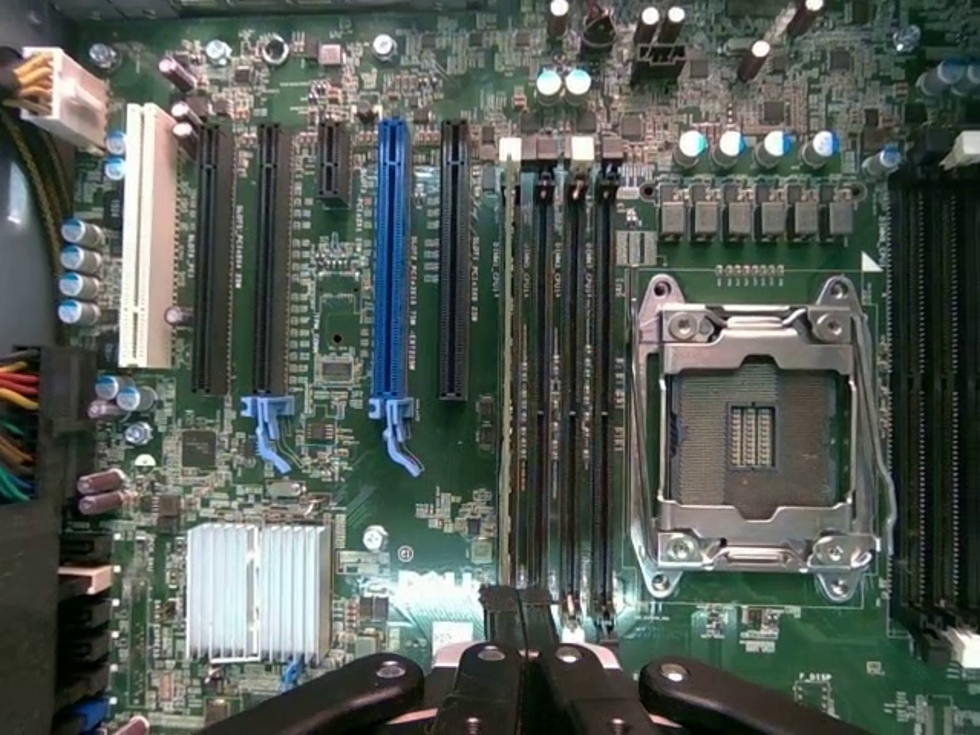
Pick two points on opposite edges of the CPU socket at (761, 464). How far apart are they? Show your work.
Actual span ~ 8.4 cm
Edges: (760, 571), (763, 304)
Span in pixels = sqrt((763 - 760)**2 + (571 - 304)**2) = 267 px
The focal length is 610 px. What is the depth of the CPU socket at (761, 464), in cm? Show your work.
Distance = focal length * actual span / span in pixels = 610 * 8.4 / 267 = 19.2 cm
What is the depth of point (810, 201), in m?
0.191
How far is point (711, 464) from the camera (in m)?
0.193
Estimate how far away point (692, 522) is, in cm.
19.0
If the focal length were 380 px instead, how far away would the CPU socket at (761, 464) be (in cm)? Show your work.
Distance = focal length * actual span / span in pixels = 380 * 8.4 / 267 = 12.0 cm
